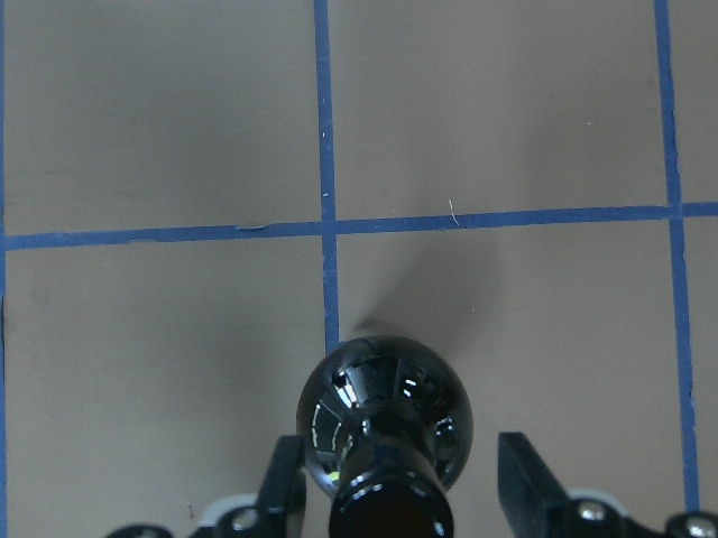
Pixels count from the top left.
What is the depth value of pixel (322,479)? Use inches. A rough figure will do. Leave out the unit.
Answer: 8
What is the depth value of pixel (671,64)? Use inches. A rough figure will do. Leave out the unit.
Answer: 14
What is the depth value of pixel (81,358)? Use inches. A rough figure will do. Leave out the unit.
Answer: 15
What is the depth value of pixel (478,96)? Use inches. A rough figure will do. Leave out the unit.
Answer: 15
What is the depth value of pixel (309,518)? Use inches. A rough figure will do. Leave out the unit.
Answer: 14
What is the depth value of pixel (549,229)? Use inches. A rough figure will do. Leave out the unit.
Answer: 14
